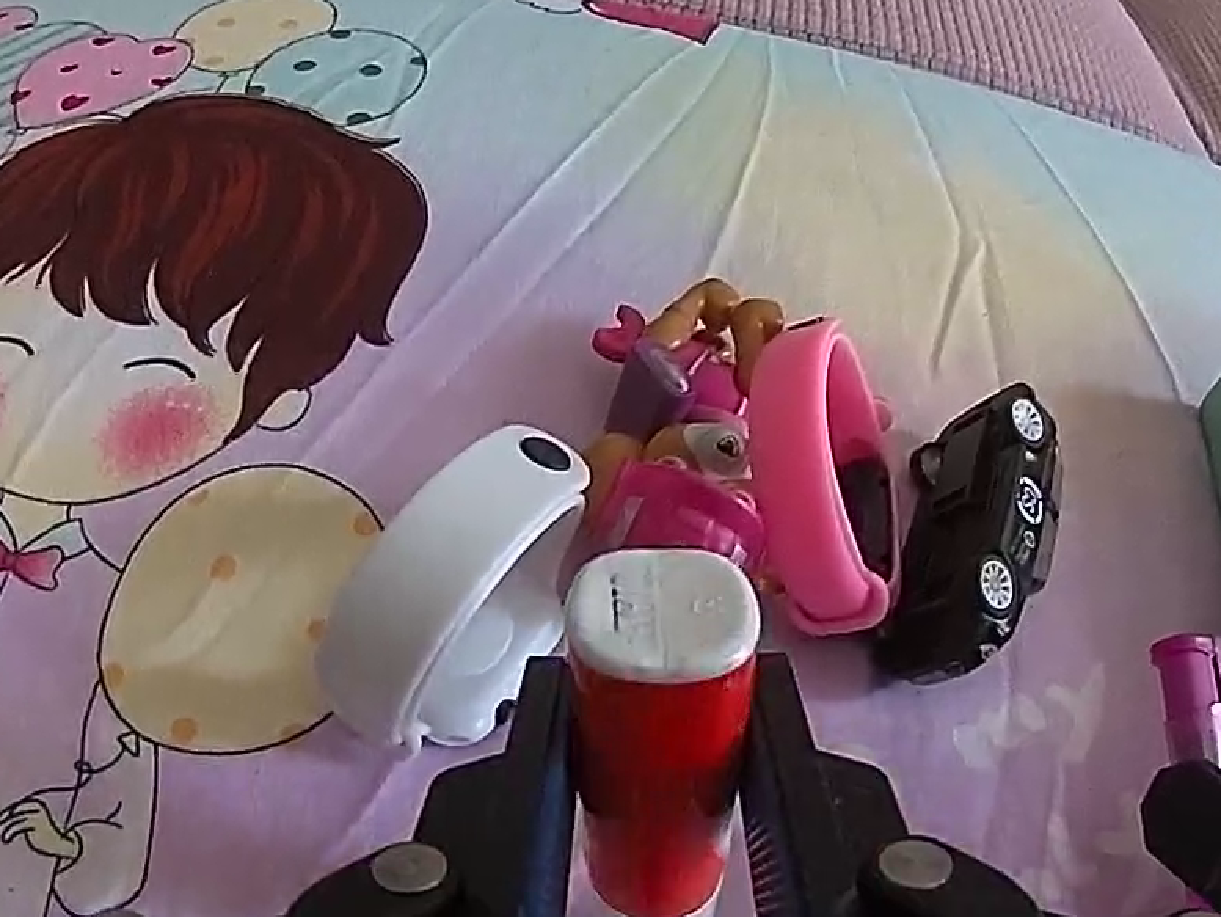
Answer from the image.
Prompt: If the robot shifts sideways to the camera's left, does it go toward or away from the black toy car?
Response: Away from

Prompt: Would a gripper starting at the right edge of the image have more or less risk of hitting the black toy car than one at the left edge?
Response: More

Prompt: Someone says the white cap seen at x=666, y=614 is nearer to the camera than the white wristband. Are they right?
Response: Yes

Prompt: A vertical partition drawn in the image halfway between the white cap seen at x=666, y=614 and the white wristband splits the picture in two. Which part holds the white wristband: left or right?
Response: Left

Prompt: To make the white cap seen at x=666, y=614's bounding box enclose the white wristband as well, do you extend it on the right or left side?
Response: Left

